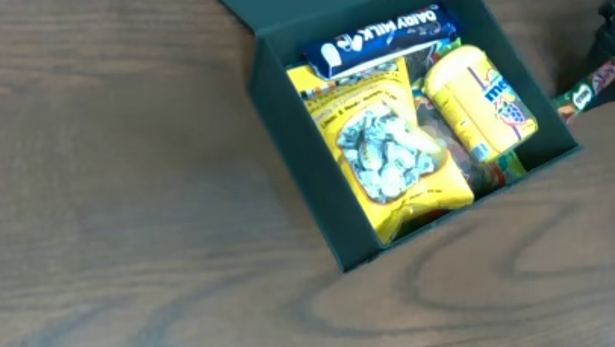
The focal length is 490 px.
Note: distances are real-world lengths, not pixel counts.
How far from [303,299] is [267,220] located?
6.9 cm

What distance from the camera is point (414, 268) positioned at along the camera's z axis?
1.348ft

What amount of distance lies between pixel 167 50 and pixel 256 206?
0.16m

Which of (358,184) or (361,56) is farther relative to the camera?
(361,56)

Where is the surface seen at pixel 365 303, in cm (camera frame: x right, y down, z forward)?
(4.6, 10.5, 39.2)

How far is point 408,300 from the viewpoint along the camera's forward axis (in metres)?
0.40

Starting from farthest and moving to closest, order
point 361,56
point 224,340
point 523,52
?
1. point 523,52
2. point 361,56
3. point 224,340

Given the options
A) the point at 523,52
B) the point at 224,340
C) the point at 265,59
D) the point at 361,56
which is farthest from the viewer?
the point at 523,52

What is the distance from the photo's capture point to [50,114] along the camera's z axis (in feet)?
1.27

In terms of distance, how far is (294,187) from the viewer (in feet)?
1.35

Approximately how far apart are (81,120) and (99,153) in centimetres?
3.3

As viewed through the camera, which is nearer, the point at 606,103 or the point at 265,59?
the point at 265,59

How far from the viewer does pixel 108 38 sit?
1.385 ft

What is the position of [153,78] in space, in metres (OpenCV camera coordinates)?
(-0.131, -0.081, 0.418)

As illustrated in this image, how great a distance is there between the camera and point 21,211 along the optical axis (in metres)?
0.36

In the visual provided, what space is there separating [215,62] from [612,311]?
41.6 centimetres

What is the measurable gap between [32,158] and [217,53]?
176 millimetres

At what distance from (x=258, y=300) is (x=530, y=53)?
0.38 metres

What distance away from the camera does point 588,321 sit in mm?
431

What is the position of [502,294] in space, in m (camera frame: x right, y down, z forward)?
(0.166, 0.104, 0.421)

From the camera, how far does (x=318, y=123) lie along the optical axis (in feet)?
1.25

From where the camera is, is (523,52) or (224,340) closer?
(224,340)

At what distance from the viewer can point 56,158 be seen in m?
0.38
